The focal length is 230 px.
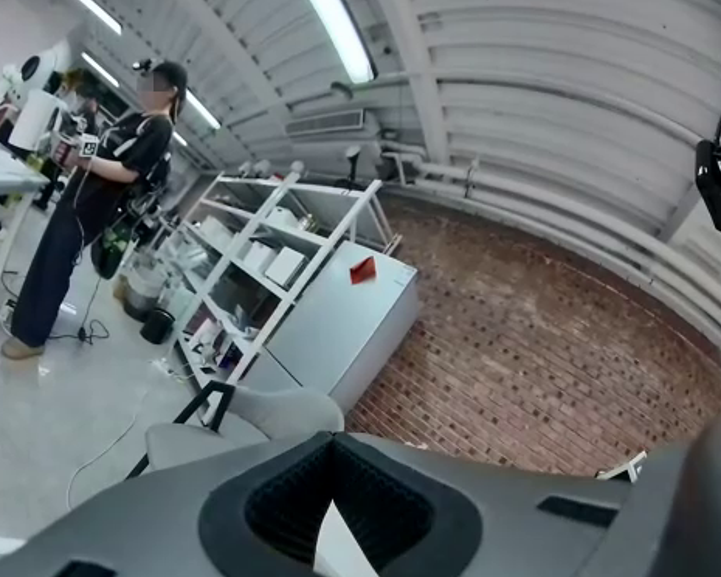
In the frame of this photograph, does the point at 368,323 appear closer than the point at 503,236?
Yes

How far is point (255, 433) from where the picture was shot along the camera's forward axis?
780 mm

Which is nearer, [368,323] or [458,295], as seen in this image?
[368,323]

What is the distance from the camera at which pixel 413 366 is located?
63.39 inches

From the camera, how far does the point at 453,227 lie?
206.8 centimetres

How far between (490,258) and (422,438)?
1443mm

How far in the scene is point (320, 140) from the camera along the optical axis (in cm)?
252.2

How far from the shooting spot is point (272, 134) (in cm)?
330.4

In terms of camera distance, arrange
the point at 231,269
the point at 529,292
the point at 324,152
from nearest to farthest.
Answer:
the point at 529,292
the point at 231,269
the point at 324,152

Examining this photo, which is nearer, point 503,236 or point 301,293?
point 301,293

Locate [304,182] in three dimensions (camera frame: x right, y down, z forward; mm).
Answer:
(-734, -1477, 3076)

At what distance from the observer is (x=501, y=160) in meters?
1.81

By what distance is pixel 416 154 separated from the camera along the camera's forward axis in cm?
202.6

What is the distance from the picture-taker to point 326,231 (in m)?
2.54

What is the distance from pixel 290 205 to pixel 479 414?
252.7 centimetres

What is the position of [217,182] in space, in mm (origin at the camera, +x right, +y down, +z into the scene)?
(-2193, -1754, 3211)

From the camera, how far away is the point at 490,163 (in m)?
1.90

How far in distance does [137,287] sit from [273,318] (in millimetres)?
1481

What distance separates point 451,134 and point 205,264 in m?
2.79

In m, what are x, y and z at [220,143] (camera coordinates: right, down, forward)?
(-2.952, -3.319, 4.315)

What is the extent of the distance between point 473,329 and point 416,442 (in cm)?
87.3

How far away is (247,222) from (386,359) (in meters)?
2.06

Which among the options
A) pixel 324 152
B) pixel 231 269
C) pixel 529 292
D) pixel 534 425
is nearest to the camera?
pixel 534 425
